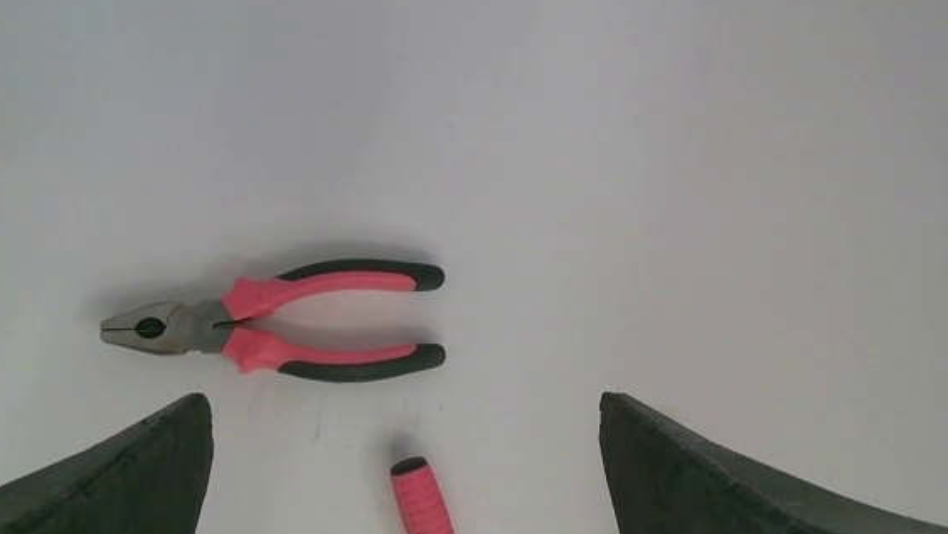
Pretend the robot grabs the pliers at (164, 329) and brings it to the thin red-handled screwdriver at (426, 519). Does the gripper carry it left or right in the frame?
Right

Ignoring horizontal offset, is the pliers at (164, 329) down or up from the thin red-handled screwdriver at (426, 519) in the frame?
Up

